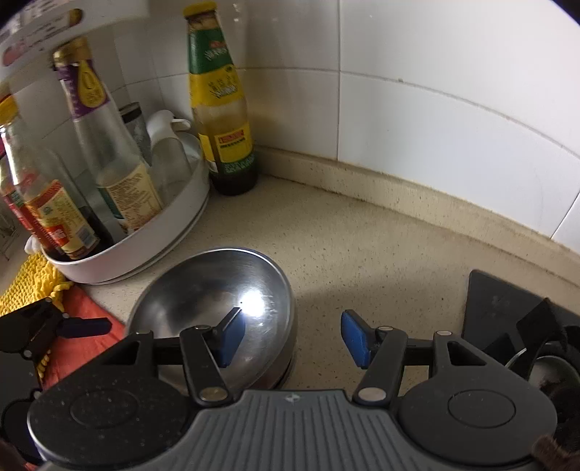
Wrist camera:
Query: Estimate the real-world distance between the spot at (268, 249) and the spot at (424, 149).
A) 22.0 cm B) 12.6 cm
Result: A)
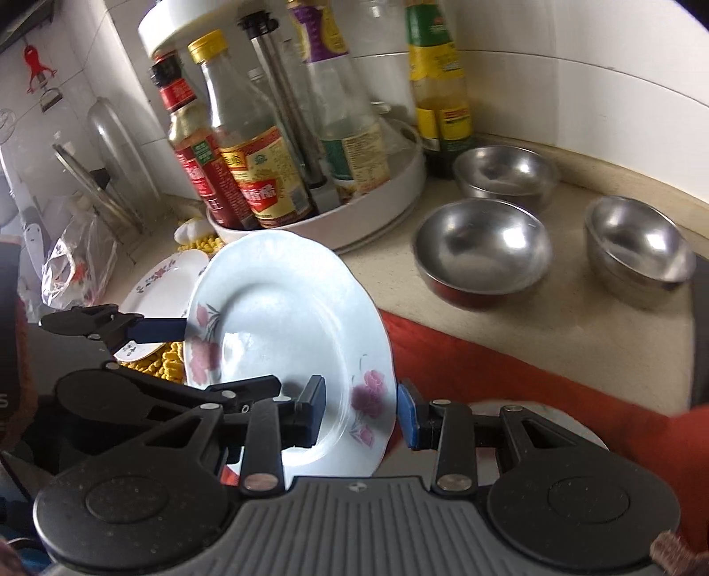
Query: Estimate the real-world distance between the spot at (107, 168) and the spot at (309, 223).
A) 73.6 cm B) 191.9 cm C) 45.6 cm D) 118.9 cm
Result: C)
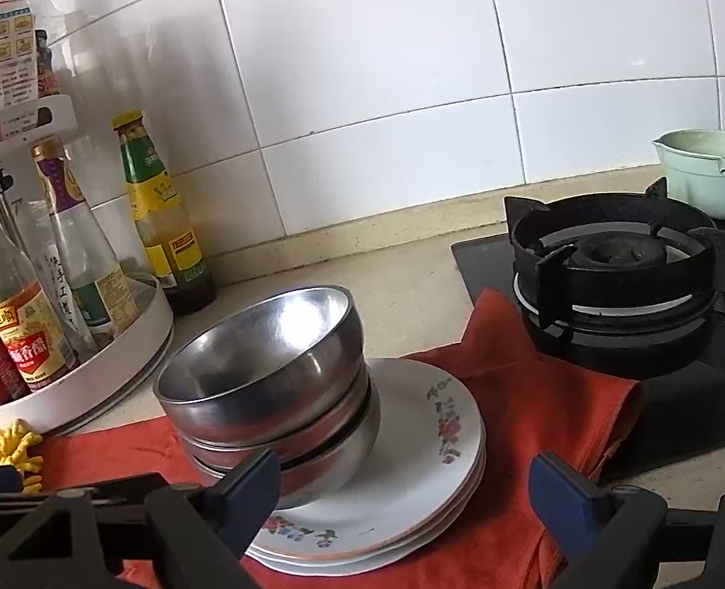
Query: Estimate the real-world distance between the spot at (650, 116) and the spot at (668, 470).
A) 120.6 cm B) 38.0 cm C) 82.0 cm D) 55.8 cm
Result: D)
